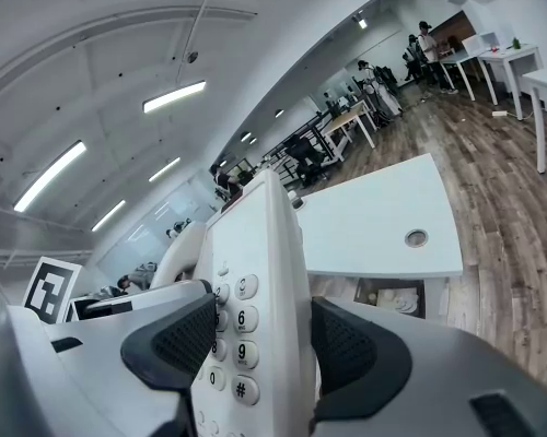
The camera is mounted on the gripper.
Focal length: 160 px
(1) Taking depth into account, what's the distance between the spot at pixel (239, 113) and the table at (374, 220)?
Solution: 4.33 metres
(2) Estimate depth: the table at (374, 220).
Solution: 0.56 metres
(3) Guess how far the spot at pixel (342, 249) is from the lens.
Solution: 0.56 metres
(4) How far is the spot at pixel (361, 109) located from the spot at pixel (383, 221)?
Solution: 3.54 metres
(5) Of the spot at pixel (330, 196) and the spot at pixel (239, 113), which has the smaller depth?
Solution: The spot at pixel (330, 196)
